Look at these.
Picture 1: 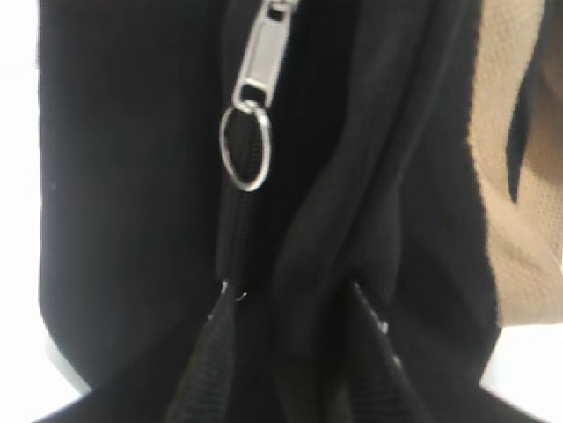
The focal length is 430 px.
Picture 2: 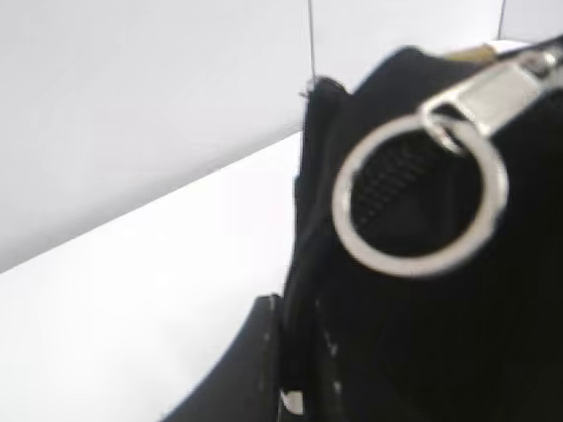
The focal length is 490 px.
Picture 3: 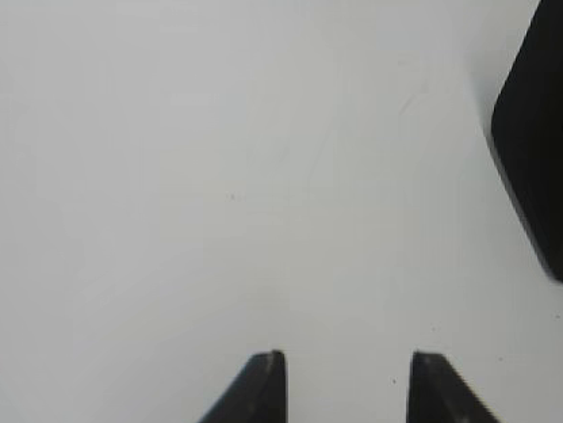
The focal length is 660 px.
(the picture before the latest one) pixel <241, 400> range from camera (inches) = 3.0
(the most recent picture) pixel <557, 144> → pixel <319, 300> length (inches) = 7.0
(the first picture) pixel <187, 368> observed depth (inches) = 3.0
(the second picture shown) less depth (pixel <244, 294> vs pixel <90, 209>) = pixel <244, 294>
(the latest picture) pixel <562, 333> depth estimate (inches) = 15.5
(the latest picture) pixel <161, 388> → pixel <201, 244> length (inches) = 4.2
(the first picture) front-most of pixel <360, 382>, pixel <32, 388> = pixel <360, 382>
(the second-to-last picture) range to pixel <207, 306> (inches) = 13.2
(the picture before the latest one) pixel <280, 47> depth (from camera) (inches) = 20.6
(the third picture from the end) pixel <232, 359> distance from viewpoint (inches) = 4.4
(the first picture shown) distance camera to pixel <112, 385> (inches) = 2.8
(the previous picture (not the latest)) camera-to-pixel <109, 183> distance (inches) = 17.6
